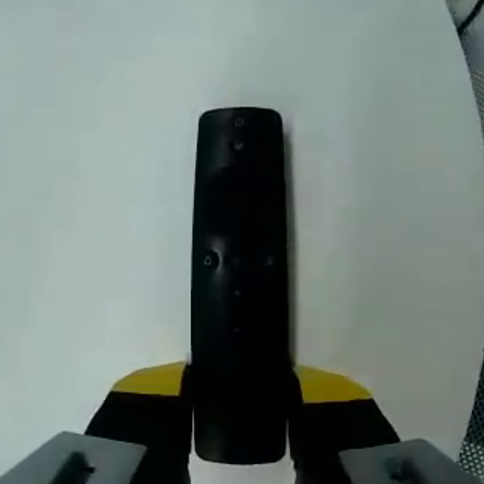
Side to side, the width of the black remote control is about 4 cm.
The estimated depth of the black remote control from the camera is 11 cm.
